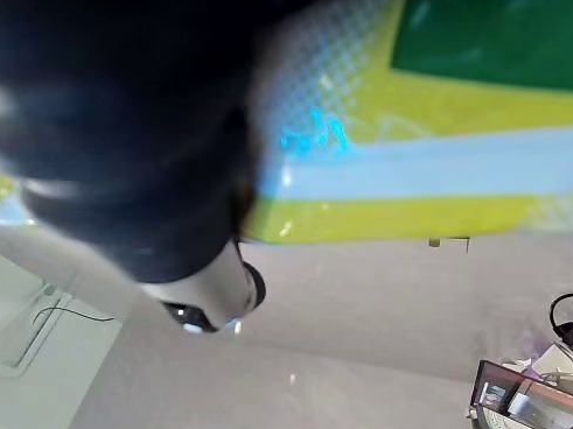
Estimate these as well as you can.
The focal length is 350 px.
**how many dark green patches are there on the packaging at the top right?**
There is one dark green patch.

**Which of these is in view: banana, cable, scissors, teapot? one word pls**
Cable

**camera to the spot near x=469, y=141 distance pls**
About 0.072 metres

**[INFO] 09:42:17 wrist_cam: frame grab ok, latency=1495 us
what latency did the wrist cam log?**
1495 us

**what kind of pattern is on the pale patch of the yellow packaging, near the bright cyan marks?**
small grid or checks

